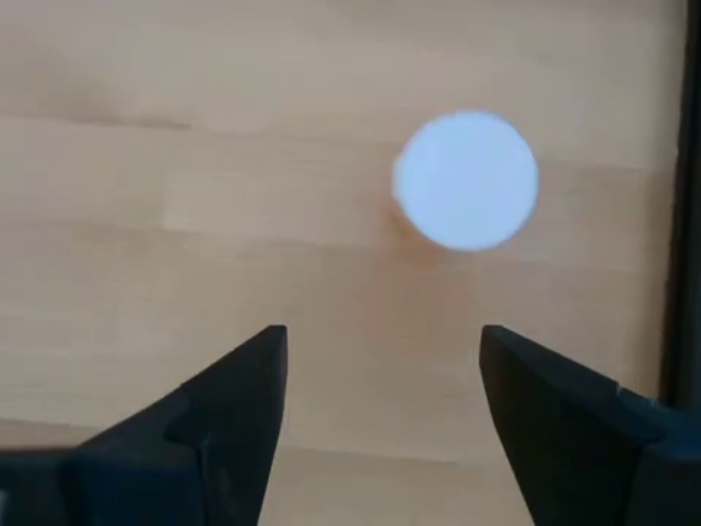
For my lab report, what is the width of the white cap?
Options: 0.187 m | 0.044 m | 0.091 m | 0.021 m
0.044 m
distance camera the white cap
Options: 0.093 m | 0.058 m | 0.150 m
0.150 m
